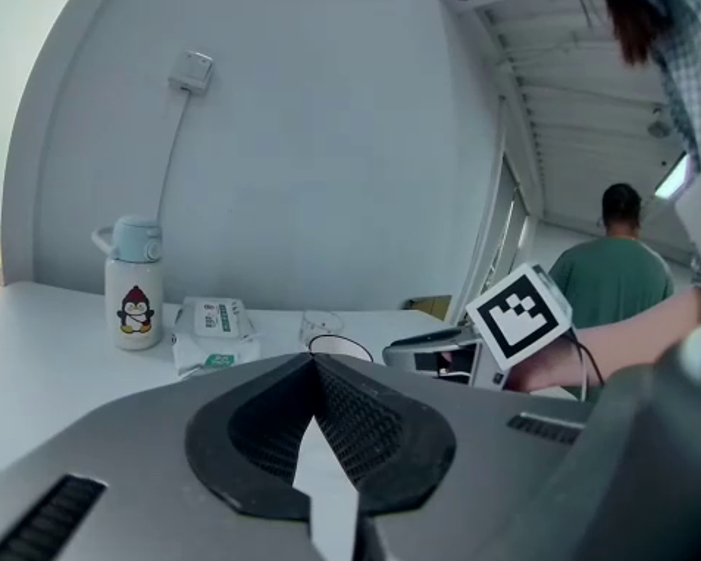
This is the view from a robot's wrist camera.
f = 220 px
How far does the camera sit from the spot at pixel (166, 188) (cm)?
34.4 cm, roughly.
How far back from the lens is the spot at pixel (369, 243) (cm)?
Close to 80.7 cm.
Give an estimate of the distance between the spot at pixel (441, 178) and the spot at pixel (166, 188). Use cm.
Somewhere around 111.7 cm.
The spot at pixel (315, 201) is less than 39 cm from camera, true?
no
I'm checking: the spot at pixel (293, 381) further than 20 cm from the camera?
no
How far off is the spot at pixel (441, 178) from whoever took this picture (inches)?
I'd say 39.6 in.
